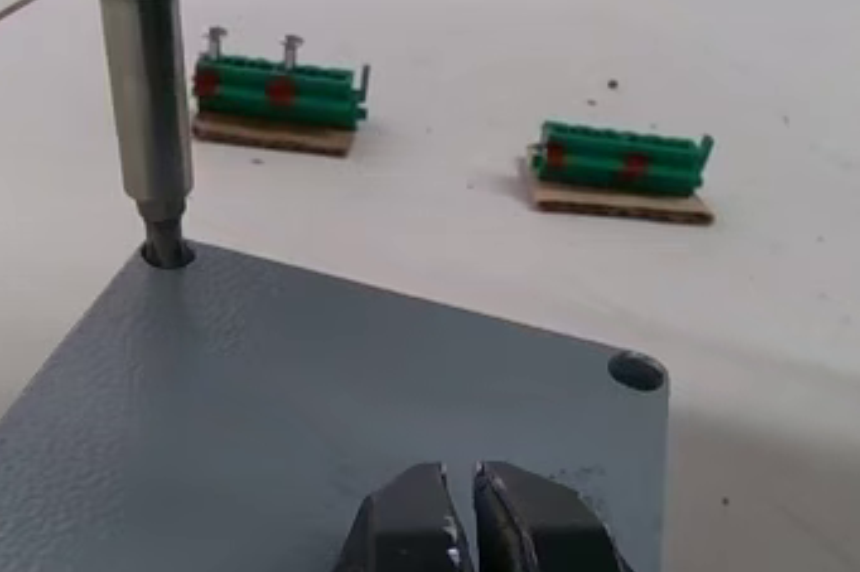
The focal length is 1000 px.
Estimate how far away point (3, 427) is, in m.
0.113
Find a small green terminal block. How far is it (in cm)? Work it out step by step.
Location: (576, 154)
Edges: (530, 151), (701, 168)
Apparent size = sqrt((701 - 530)**2 + (168 - 151)**2) = 172 px
Physical size ~ 4.9 cm
Depth = focal length * physical size / apparent size = 1000 * 4.9 / 172 = 28.5 cm
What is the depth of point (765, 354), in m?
0.236
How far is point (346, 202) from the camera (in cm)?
25.8
